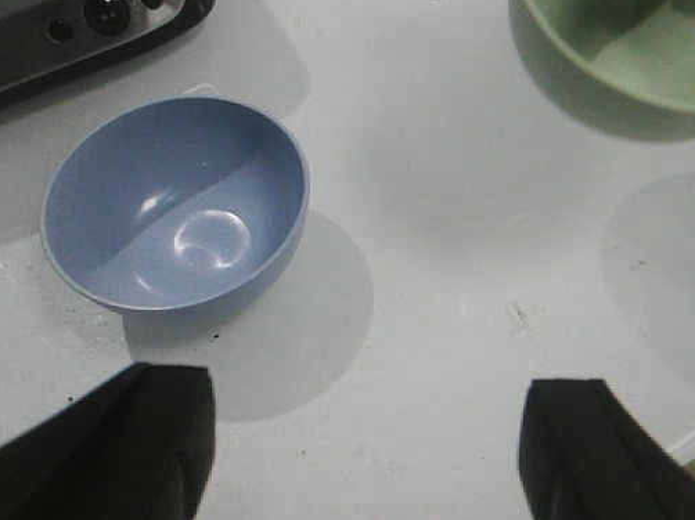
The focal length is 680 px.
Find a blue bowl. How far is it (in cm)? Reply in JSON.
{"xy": [175, 210], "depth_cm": 40.5}
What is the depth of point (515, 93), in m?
0.449
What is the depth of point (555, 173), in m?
0.410
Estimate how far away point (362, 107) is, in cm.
45.1
